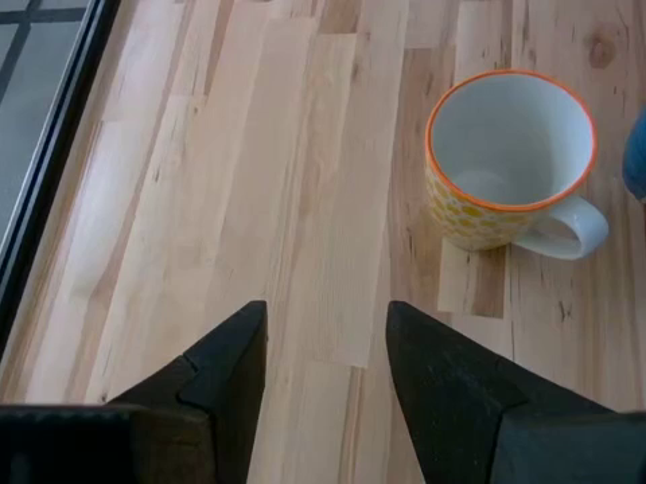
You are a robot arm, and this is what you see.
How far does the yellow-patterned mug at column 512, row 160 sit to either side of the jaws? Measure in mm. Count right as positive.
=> 140
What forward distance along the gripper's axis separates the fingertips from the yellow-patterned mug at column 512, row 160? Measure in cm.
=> 20.5
